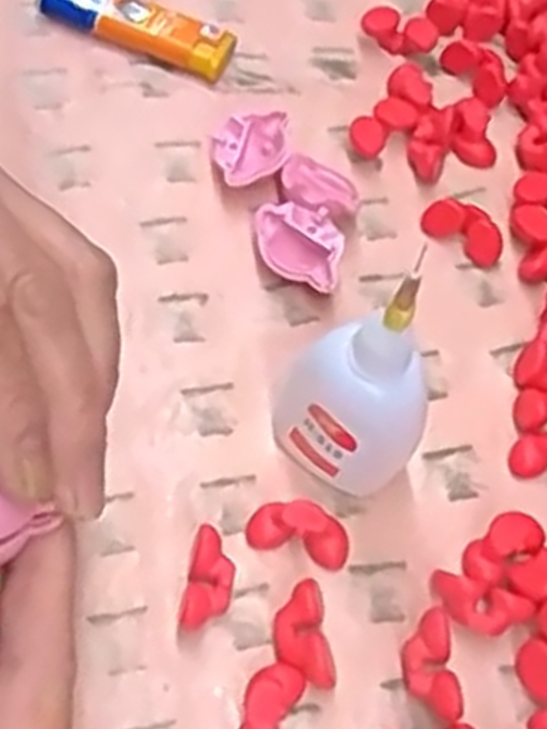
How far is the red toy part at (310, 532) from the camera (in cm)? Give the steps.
Edge pixels: (248, 520), (349, 549)
Actual size ≈ 3.3 cm
Size in pixels = sqrt((349 - 248)^2 + (549 - 520)^2) = 105 px
Focal length ≈ 1140 px
Depth = focal length * actual size / size in pixels = 1140 * 3.3 / 105 = 35.8 cm
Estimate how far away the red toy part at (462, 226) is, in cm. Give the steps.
Edge pixels: (427, 207), (502, 254)
Actual size ≈ 3.2 cm
Size in pixels = sqrt((502 - 427)^2 + (254 - 207)^2) = 89 px
Depth = focal length * actual size / size in pixels = 1140 * 3.2 / 89 = 41.0 cm
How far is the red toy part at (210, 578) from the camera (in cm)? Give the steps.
Edge pixels: (212, 525), (190, 633)
Actual size ≈ 3.3 cm
Size in pixels = sqrt((212 - 190)^2 + (633 - 525)^2) = 110 px
Depth = focal length * actual size / size in pixels = 1140 * 3.3 / 110 = 34.2 cm
